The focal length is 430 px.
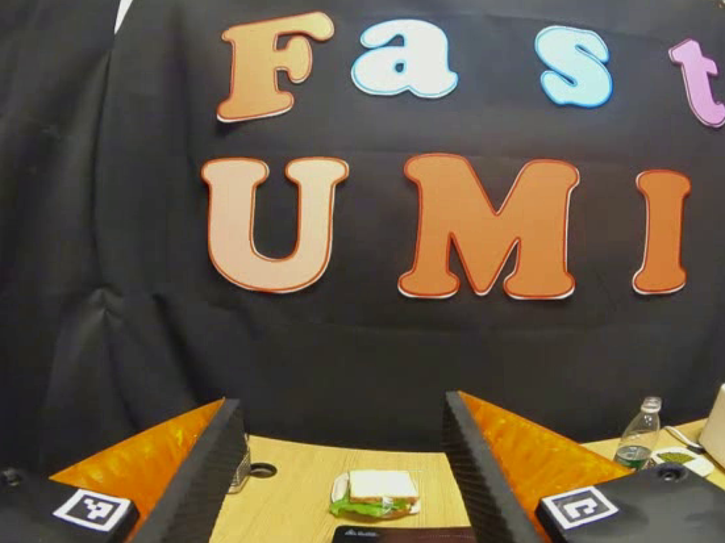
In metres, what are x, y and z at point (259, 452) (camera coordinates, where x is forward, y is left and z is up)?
(0.717, 0.184, -0.398)

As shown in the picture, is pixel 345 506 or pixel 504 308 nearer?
pixel 345 506

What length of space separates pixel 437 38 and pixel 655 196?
0.659 meters

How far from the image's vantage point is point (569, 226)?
80.0cm

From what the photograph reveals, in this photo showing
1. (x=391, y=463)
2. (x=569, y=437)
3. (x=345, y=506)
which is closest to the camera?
(x=345, y=506)

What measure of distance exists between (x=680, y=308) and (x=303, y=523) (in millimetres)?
916

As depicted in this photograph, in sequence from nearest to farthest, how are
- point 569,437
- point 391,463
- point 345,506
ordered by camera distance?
1. point 345,506
2. point 391,463
3. point 569,437

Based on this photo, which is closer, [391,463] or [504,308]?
[391,463]

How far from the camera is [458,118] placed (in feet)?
2.689

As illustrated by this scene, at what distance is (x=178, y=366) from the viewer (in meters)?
0.923

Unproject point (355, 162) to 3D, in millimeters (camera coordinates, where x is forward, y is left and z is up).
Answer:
(845, 12, 256)

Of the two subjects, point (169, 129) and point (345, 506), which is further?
point (169, 129)

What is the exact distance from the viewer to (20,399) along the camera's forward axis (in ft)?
1.867

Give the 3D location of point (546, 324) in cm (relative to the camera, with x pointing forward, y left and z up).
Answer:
(81.5, -38.3, -13.4)

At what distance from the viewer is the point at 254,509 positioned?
0.527 m

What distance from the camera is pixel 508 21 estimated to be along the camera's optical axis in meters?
0.805

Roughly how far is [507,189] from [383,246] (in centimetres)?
28.6

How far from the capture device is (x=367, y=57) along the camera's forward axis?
845 millimetres

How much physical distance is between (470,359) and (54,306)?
86.4 centimetres

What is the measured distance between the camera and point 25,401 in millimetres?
580

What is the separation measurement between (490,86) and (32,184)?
0.993 metres

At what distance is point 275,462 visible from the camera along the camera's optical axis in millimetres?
693

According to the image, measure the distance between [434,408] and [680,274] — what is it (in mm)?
664
